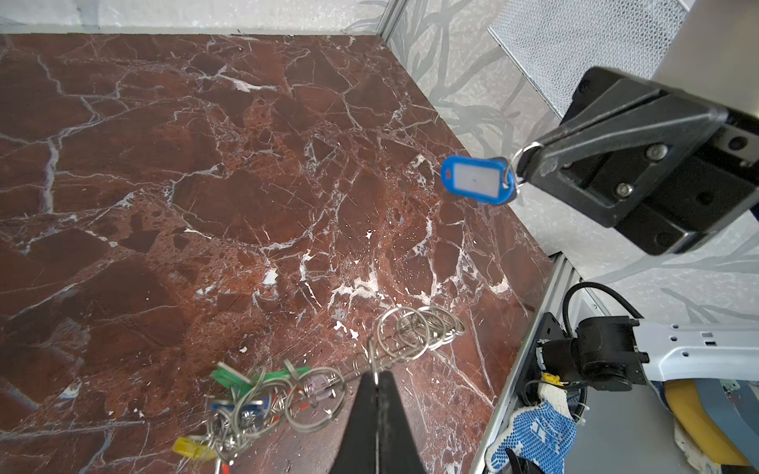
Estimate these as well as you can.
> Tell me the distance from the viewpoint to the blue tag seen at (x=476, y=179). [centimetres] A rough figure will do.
14 centimetres.
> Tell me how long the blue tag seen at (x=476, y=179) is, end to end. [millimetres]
40 millimetres.
